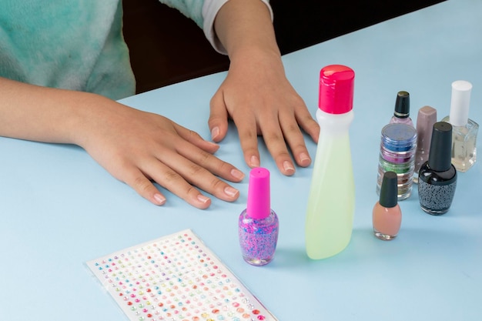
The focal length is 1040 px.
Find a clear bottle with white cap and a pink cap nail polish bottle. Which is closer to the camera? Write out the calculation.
Clear bottle with white cap: at (462, 127), depth ~ 96.8 cm
Pink cap nail polish bottle: at (258, 221), depth ~ 86.4 cm
Compare the depths: 86.4 < 96.8
Answer: pink cap nail polish bottle
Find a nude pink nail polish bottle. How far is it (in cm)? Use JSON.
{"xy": [387, 209], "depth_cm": 89.4}
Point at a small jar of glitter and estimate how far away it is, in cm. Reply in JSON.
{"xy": [397, 156], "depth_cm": 92.7}
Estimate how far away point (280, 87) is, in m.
1.102
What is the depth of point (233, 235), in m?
0.920
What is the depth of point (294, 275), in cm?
87.4
